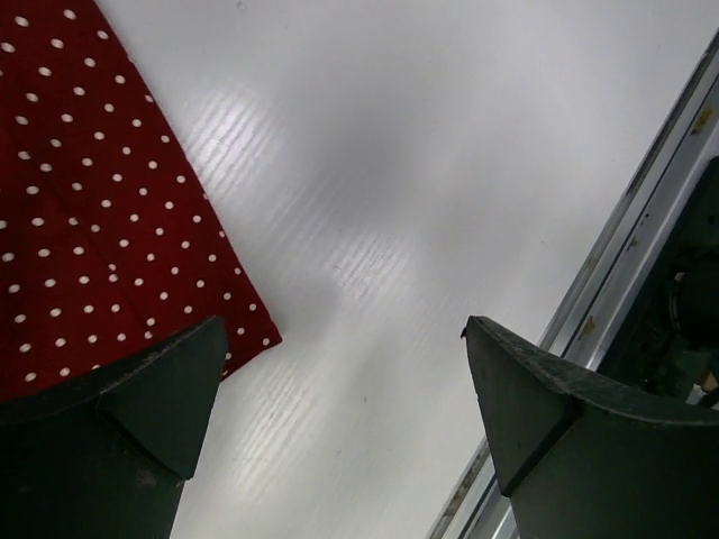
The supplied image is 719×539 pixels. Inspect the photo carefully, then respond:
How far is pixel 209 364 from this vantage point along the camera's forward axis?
0.435ft

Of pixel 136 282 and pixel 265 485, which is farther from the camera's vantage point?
pixel 265 485

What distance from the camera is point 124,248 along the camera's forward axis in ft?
0.61

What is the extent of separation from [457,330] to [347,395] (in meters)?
0.07

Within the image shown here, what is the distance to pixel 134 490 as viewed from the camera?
0.293ft

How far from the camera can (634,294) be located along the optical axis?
28.4cm

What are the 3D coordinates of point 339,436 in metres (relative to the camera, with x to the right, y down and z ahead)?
(-0.012, 0.083, 0.227)

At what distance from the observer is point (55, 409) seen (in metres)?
0.07

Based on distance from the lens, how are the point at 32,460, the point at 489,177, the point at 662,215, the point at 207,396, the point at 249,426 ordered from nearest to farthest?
the point at 32,460
the point at 207,396
the point at 249,426
the point at 489,177
the point at 662,215

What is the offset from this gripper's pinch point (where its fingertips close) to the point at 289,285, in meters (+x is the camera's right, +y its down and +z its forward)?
(-0.030, -0.011, 0.065)

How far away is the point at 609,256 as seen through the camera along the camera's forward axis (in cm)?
28.2

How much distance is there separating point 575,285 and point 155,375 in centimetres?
24.8

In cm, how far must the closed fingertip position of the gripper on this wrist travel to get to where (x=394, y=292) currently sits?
8.6

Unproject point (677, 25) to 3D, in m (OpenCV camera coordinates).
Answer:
(0.205, -0.163, 0.283)

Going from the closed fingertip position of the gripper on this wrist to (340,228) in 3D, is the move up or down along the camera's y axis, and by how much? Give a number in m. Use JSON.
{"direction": "up", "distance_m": 0.040}

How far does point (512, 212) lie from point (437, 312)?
2.89 inches

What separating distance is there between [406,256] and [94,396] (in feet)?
0.56

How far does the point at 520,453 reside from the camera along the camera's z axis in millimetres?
100

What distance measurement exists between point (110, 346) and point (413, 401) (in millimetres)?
150

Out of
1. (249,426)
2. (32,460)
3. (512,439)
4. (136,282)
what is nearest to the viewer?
(32,460)

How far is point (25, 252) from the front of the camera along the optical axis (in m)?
0.17

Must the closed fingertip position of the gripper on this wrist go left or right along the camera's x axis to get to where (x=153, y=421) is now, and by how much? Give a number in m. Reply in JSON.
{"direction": "left", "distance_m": 0.041}

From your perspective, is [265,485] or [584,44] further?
[584,44]

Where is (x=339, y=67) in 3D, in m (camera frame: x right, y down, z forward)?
(-0.011, -0.102, 0.215)

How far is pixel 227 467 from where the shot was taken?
0.690 ft

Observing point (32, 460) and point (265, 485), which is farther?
point (265, 485)
